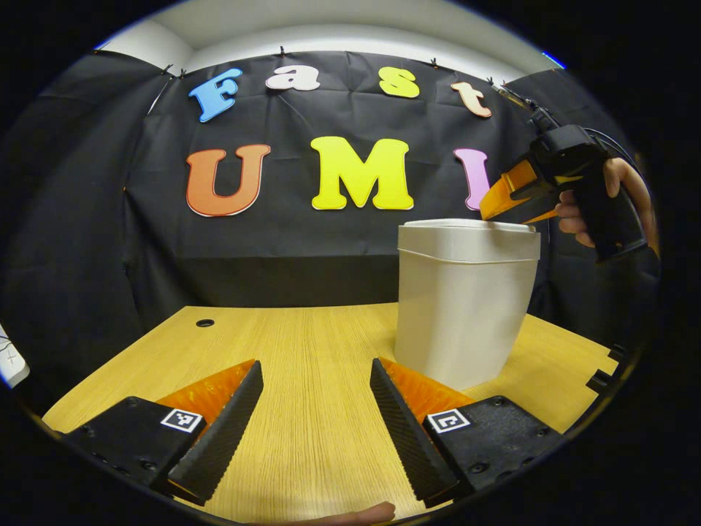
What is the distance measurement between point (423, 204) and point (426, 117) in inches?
17.23

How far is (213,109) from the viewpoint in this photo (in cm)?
56.0

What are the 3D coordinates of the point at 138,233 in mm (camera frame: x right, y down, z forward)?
(-672, -117, 514)

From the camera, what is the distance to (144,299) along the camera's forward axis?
1.799ft

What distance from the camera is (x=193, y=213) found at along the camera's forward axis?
0.59 m

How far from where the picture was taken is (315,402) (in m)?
0.27

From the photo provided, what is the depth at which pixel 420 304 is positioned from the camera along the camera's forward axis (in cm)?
30.7

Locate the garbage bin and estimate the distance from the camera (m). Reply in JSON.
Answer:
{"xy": [462, 314], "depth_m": 0.247}

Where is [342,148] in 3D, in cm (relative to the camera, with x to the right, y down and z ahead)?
(-1.7, -42.1, 67.7)

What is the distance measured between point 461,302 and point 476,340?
72 mm

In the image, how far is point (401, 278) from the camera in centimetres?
37.6

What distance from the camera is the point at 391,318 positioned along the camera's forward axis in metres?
0.61

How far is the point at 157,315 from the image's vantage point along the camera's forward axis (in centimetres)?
57.9

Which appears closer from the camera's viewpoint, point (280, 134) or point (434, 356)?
point (434, 356)

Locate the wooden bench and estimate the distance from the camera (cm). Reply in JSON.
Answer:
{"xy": [310, 343], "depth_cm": 44.9}

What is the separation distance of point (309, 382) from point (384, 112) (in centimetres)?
95.0

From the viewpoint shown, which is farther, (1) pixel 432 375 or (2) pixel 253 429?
(1) pixel 432 375

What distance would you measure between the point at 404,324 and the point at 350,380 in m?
0.14

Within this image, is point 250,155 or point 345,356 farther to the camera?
point 250,155
